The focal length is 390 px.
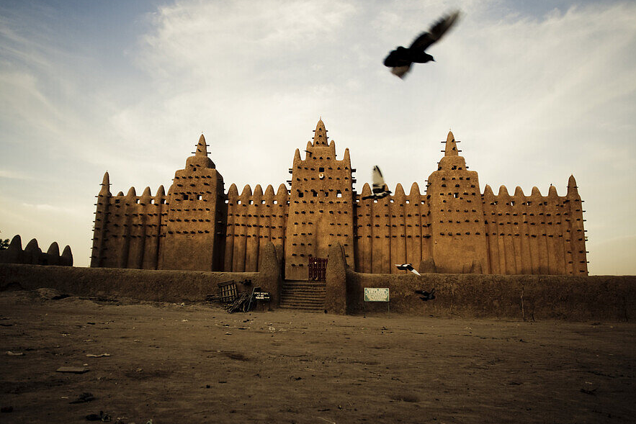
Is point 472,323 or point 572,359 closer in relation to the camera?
point 572,359

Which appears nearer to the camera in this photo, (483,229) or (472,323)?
(472,323)

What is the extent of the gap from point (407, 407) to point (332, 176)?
23872mm

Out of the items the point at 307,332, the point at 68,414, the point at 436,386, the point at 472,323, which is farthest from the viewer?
the point at 472,323

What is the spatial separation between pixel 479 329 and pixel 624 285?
8326 millimetres

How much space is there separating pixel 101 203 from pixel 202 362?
86.5 ft

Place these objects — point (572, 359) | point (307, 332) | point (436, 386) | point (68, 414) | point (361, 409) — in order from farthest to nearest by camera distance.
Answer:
point (307, 332)
point (572, 359)
point (436, 386)
point (361, 409)
point (68, 414)

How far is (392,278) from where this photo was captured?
18.3m

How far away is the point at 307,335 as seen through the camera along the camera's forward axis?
10.7 meters

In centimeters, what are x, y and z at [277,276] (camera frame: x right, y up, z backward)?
(-197, -310, -1879)

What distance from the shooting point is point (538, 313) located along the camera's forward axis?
1719 centimetres

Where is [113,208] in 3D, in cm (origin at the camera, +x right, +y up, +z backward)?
(-1536, 25, -2874)

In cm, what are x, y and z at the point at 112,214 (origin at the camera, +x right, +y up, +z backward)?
(-1533, -23, -2857)

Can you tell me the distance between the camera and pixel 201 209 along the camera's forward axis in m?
27.4

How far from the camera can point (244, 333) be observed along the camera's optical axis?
34.1 feet

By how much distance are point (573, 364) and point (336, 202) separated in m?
20.4

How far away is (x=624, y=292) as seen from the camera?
17180mm

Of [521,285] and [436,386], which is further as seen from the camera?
[521,285]

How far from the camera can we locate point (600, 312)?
55.6 feet

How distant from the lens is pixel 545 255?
86.4ft

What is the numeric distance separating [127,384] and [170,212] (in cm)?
2413

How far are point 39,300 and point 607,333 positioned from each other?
20.6m

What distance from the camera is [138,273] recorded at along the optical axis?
59.0 feet
